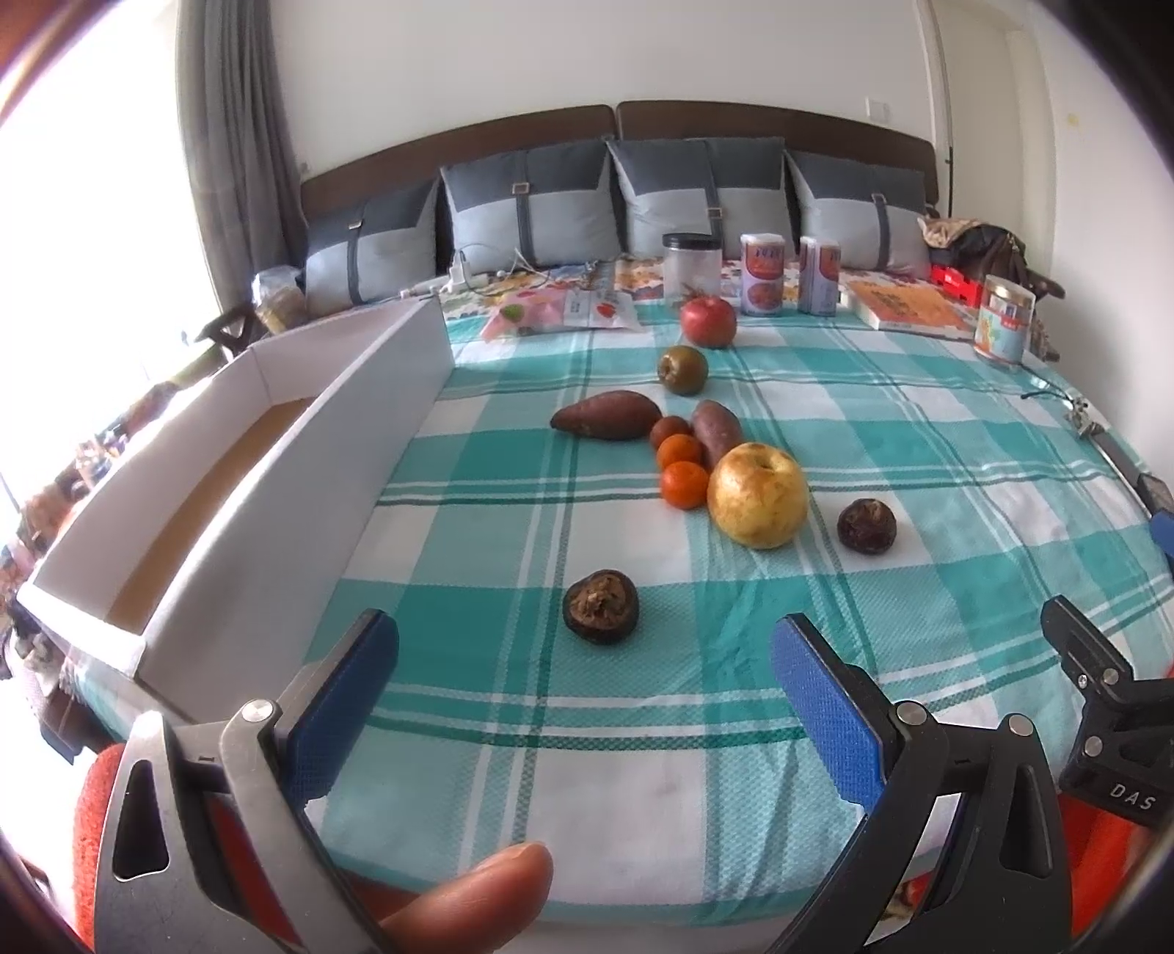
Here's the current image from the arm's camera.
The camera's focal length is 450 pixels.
Q: To grasp the dark shrivelled fruit at x=601, y=606, what opening width is needed? I need it in centimetres. Return JSON.
A: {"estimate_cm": 3.8}
Q: please estimate depth for the dark shrivelled fruit at x=601, y=606
I need it in centimetres. Return JSON.
A: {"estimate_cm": 21.3}
Q: Can you tell how far the white box at x=292, y=469 is from the camera? I need it in centimetres. Return JSON.
A: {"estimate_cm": 23.1}
